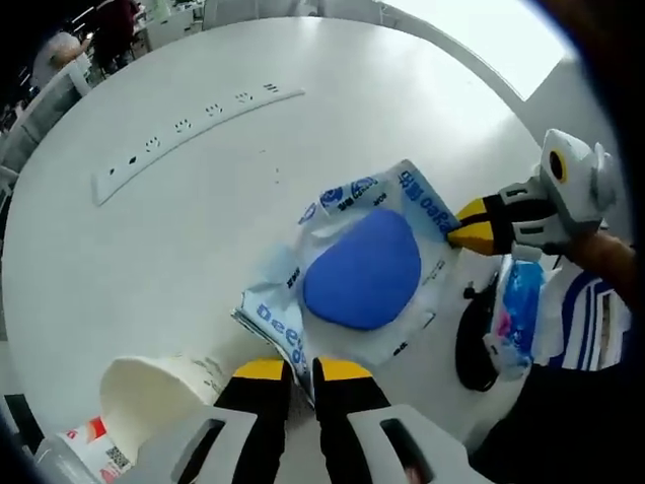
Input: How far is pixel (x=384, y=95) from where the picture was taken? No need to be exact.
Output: 11 in
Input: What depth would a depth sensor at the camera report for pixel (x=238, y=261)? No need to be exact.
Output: 6 in
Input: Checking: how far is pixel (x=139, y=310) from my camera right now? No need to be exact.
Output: 5 in
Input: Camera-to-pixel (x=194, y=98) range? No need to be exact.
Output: 9 in
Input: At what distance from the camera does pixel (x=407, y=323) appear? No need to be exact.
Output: 6 in
